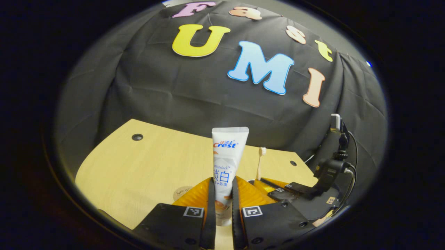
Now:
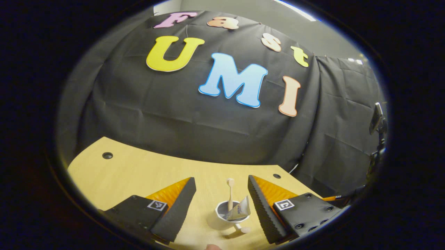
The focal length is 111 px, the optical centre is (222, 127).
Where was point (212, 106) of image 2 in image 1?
[240, 90]
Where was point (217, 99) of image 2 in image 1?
[245, 84]
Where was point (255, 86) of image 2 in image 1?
[281, 75]
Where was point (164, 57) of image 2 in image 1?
[191, 44]
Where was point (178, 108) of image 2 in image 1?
[208, 91]
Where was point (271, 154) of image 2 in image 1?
[292, 140]
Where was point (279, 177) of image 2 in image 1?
[295, 164]
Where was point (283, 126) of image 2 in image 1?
[306, 115]
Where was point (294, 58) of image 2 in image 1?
[319, 52]
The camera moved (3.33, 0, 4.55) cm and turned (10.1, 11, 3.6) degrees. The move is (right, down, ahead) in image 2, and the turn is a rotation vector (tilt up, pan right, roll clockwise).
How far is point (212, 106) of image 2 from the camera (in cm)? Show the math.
In image 1: (240, 90)
Lens distortion: too large to triangulate
Depth by eye ≈ 65.3 cm
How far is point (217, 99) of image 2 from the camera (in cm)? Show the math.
In image 1: (245, 84)
Lens distortion: too large to triangulate
Depth by eye ≈ 65.2 cm
